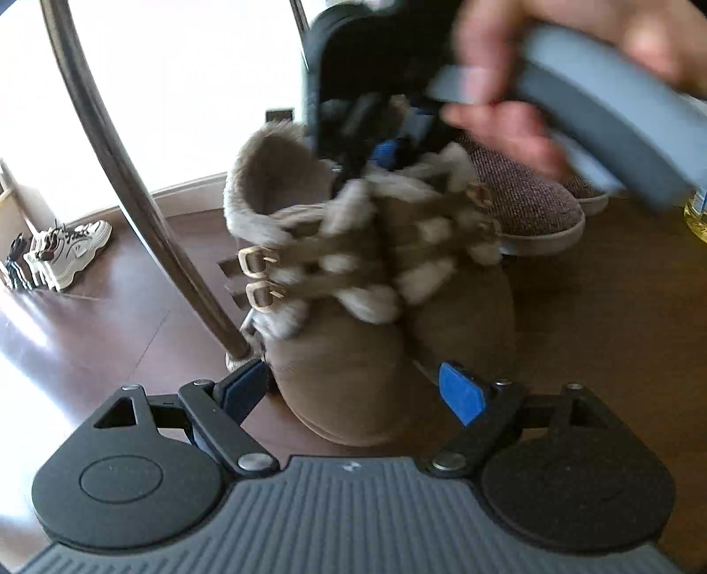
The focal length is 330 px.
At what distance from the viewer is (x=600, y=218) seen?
0.370 metres

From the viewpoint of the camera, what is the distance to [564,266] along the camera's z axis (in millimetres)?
331

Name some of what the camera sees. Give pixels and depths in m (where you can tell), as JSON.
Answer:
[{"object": "dark wood floor", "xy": [619, 309], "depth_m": 0.271}, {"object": "curved metal rack leg", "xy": [146, 199]}, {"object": "yellow bottle", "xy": [696, 217]}]

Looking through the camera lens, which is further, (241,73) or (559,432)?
(241,73)

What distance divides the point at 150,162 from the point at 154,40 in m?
0.296

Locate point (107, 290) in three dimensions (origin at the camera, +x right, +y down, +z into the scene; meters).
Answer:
(-0.507, 0.003, 0.547)

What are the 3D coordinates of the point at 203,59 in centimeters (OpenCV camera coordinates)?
(-25.2, -38.9, 41.6)

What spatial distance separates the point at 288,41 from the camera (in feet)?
1.245

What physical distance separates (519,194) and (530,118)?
0.147m

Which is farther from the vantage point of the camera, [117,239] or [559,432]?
[117,239]

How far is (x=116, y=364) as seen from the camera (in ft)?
1.276

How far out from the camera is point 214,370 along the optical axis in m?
0.345

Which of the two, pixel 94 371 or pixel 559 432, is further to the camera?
pixel 94 371

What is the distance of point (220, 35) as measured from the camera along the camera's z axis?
1.239 ft

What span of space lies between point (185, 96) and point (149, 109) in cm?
11.2

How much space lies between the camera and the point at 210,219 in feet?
2.032

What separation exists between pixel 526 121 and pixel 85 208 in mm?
1200

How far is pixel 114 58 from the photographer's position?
0.416 m
